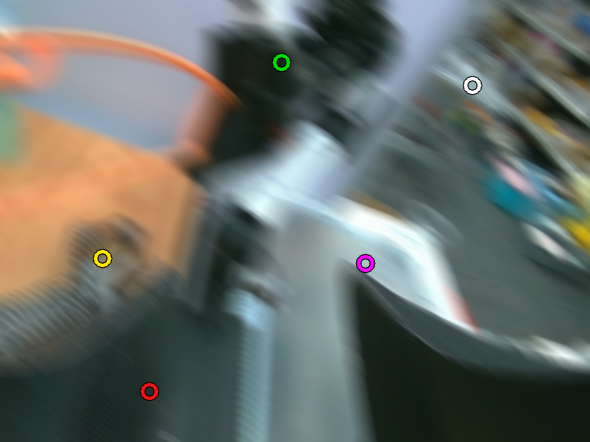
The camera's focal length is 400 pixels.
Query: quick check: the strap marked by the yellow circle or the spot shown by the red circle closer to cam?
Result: the spot shown by the red circle
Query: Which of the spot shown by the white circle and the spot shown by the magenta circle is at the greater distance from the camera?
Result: the spot shown by the white circle
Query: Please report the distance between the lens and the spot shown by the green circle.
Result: 318 millimetres
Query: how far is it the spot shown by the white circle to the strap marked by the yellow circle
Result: 2716 millimetres
